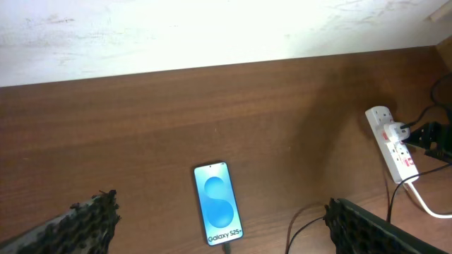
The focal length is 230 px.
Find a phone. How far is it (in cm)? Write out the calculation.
Location: (223, 228)
Edge pixels: (201, 207), (234, 199)
Span in pixels = √((234 - 201)² + (207 - 199)²) = 34 px
True span ≈ 7.2 cm
Depth = focal length · true span / span in pixels = 230 · 7.2 / 34 = 48.7 cm
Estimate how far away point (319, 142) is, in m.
0.583
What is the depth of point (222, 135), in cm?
53.8
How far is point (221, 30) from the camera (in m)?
0.482
